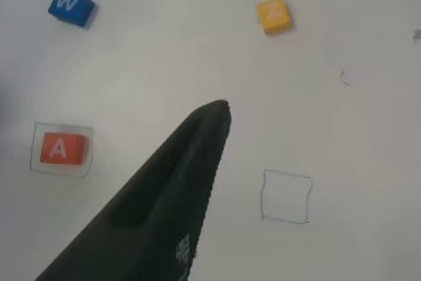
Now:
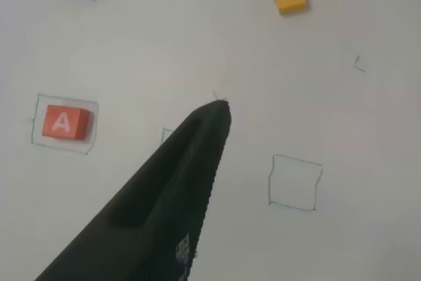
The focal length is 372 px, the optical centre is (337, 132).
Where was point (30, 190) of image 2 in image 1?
[29, 215]
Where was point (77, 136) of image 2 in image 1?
[73, 161]
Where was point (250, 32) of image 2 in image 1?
[237, 53]
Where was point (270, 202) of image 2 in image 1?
[263, 217]
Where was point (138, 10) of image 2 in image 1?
[129, 37]
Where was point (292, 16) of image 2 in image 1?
[277, 35]
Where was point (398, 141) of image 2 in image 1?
[386, 150]
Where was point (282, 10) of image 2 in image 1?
[267, 30]
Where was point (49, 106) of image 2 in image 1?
[46, 134]
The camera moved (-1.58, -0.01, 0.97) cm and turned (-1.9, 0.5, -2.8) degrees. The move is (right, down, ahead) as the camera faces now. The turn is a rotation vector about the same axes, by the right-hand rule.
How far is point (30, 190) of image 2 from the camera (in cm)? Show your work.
Same point in image 1: (29, 215)
Lens distortion: too large to triangulate
Depth by eye: about 34.3 cm
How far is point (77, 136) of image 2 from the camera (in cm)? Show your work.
Same point in image 1: (73, 161)
Lens distortion: small
Corrected for the turn = (73, 161) rotated by (1.9, -0.5, 2.8) degrees = (68, 136)
Parallax in x = 68 - 77 = -9 px, too small to triangulate
Depth by eye: about 34.1 cm
